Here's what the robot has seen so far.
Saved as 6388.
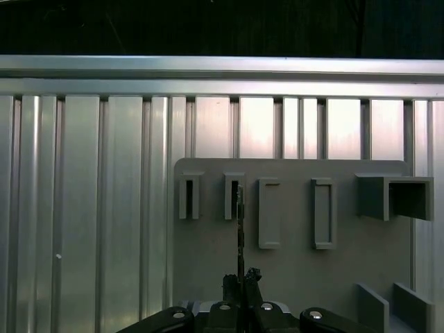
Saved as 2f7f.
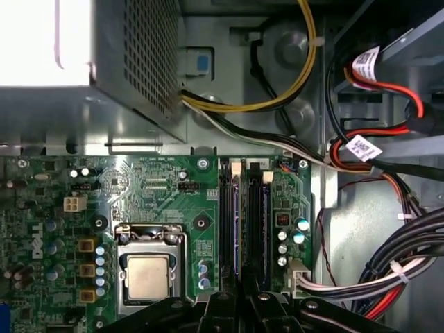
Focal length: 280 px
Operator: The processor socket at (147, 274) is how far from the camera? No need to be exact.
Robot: The processor socket at (147, 274) lies at roughly 8 inches from the camera.
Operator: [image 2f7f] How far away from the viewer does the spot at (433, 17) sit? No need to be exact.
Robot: The photo places the spot at (433, 17) at a depth of 4 inches.
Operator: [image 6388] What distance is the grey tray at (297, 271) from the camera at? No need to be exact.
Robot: The grey tray at (297, 271) appears at a camera distance of 9 inches.
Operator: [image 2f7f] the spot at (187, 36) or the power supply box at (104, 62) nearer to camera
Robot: Out of the spot at (187, 36) and the power supply box at (104, 62), closest to the camera is the power supply box at (104, 62).
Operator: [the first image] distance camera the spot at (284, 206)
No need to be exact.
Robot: The z-distance from the camera to the spot at (284, 206) is 9 inches.
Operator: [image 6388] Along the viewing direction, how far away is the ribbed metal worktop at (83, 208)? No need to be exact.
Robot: The ribbed metal worktop at (83, 208) sits 10 inches from the camera.
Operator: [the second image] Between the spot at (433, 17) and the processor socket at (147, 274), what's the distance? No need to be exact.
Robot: The distance of the spot at (433, 17) from the processor socket at (147, 274) is about 8 inches.
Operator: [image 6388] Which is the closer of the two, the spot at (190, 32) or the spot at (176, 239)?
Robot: Measured from the camera, the closer of the spot at (190, 32) and the spot at (176, 239) is the spot at (176, 239).
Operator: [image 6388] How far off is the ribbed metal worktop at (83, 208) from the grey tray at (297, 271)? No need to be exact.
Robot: In the real scene, the grey tray at (297, 271) and the ribbed metal worktop at (83, 208) are separated by 8 inches, point to point.
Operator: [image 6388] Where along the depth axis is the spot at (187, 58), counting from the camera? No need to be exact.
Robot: The estimated depth of the spot at (187, 58) from the camera is 10 inches.
